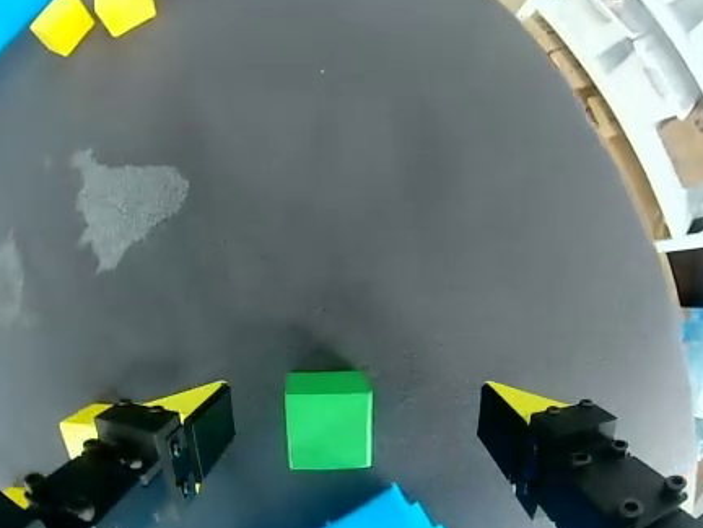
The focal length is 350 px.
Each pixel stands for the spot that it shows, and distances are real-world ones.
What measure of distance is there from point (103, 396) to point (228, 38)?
0.610ft

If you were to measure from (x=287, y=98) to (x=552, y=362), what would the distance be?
0.175 meters

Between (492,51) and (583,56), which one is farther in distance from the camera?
(583,56)

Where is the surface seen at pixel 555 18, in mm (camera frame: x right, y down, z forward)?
(737, -916, 859)

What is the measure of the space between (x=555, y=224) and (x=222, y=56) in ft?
0.603

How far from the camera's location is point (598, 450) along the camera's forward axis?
0.054 meters

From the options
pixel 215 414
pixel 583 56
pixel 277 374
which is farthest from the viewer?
pixel 583 56

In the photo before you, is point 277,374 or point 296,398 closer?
point 296,398

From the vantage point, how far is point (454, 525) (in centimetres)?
13.1

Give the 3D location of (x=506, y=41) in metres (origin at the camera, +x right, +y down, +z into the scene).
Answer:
(0.087, -0.128, 0.152)

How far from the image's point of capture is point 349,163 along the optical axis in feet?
0.458

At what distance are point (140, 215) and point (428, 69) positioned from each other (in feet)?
0.494

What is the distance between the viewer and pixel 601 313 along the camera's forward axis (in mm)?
145

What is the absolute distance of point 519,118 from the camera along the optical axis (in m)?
0.148

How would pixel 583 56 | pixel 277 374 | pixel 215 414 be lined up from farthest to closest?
pixel 583 56, pixel 277 374, pixel 215 414

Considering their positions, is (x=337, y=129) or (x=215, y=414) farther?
(x=337, y=129)

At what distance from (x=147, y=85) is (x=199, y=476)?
0.172 m

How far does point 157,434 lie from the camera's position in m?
0.058

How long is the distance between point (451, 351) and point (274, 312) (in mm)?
75

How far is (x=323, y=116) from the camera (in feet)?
0.460

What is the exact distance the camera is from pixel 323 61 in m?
0.142

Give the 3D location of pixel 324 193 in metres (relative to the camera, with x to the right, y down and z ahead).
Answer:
(-0.011, -0.029, 0.138)

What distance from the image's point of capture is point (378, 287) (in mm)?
137
